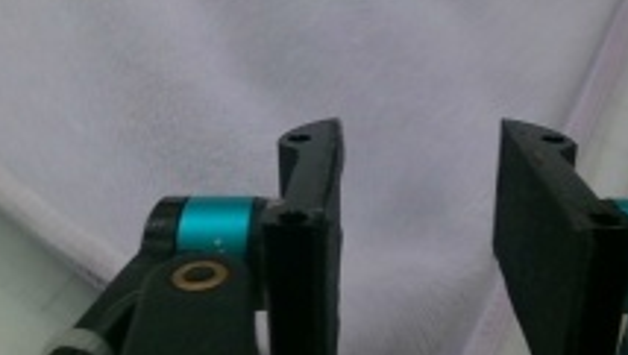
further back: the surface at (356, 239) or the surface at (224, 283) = surface at (356, 239)
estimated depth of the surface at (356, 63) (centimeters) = 20.5
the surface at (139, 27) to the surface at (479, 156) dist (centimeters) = 11.0
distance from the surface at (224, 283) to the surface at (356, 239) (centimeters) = 10.4
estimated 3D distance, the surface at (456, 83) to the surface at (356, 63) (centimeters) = 3.4
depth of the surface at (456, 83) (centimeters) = 20.6
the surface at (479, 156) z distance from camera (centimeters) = 19.0
